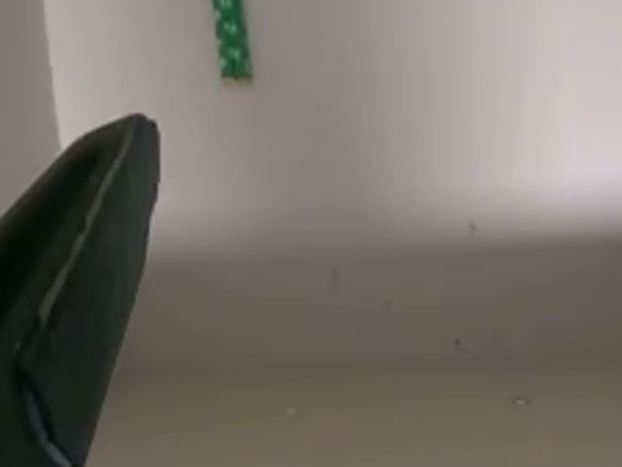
The range from the camera to the point at column 233, row 92 is 407 mm.
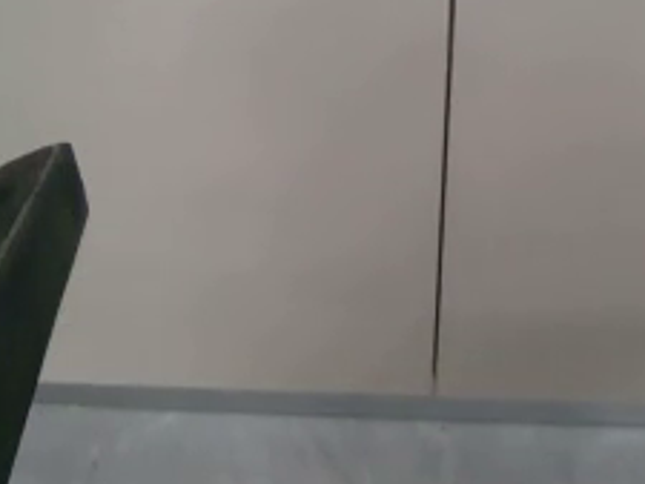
The range from the camera to the point at column 526, row 267 is 684 mm.
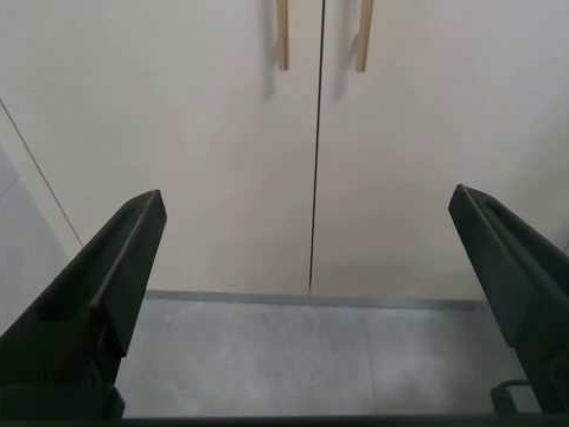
The range from the camera to the point at column 242, row 222 is 664 mm.
